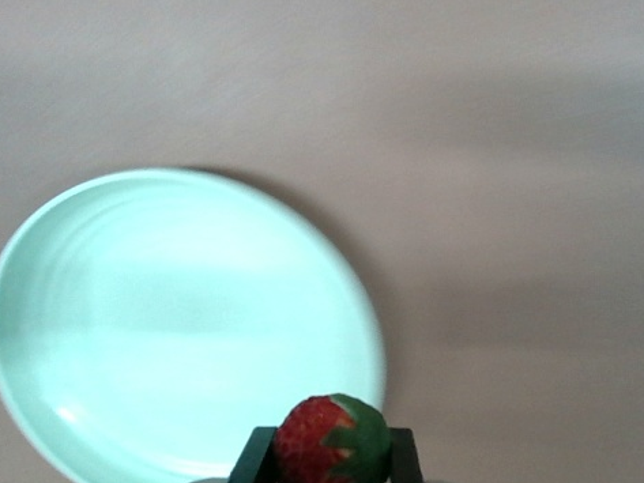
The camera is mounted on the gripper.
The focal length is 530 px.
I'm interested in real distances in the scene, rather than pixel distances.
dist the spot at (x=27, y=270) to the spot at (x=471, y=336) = 22.6 centimetres
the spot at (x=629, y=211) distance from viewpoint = 24.0 centimetres
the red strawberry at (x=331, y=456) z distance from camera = 12.9 centimetres
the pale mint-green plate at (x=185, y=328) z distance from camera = 28.2 centimetres
